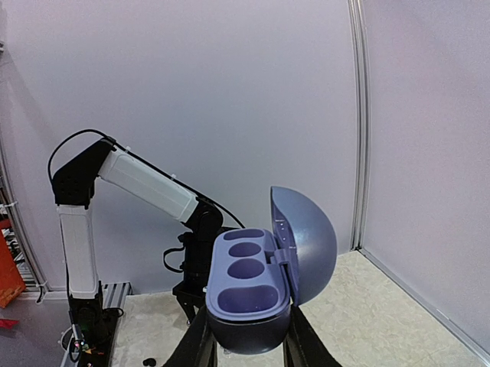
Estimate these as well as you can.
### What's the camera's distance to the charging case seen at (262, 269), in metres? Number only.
0.090

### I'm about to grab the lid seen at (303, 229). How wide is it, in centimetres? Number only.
2.1

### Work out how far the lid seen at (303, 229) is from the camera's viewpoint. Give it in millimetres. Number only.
90

